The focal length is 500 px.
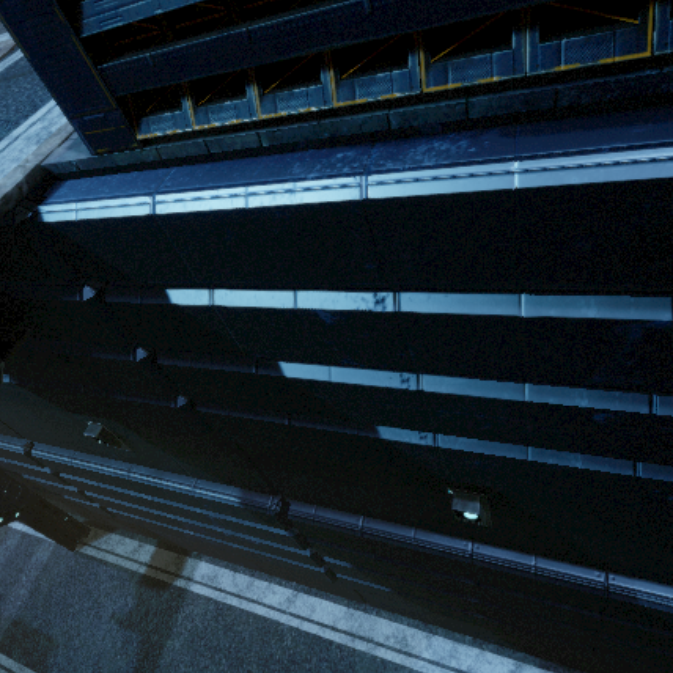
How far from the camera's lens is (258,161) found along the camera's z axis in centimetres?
311

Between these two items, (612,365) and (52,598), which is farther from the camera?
(52,598)

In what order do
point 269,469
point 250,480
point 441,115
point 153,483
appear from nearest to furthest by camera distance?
point 441,115, point 269,469, point 250,480, point 153,483

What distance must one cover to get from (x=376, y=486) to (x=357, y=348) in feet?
10.7

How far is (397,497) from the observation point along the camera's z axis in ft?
22.0

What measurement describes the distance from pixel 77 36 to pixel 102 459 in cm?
860

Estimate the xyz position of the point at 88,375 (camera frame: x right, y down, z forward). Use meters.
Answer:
(-2.97, 0.44, 5.87)

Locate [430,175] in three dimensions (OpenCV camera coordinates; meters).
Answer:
(0.47, -0.84, 2.55)

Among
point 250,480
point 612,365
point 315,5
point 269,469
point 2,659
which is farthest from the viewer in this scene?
point 2,659

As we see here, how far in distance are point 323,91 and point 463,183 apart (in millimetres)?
968

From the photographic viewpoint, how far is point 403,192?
2614 mm

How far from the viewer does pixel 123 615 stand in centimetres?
1396

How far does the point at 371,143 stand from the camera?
2863 millimetres

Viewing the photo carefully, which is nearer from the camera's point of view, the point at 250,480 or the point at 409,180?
the point at 409,180

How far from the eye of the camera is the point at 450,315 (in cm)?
330

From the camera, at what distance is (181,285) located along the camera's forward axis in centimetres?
407

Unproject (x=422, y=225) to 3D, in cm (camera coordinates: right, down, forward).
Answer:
(46, -62, 275)

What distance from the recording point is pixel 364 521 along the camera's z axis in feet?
25.5

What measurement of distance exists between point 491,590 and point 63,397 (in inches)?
259

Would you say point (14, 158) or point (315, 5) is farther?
point (14, 158)

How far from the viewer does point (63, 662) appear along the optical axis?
1361cm

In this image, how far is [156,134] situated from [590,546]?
6147 mm

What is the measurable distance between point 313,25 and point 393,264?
55.1 inches
